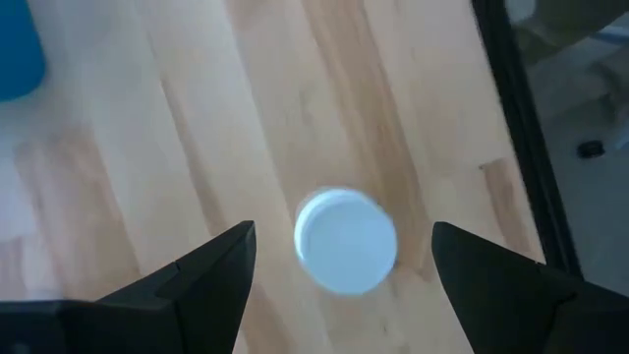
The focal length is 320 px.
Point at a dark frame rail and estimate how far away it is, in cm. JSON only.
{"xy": [516, 129], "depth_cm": 19.7}
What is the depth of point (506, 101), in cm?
19.7
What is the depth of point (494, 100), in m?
0.198
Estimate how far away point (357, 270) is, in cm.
11.9
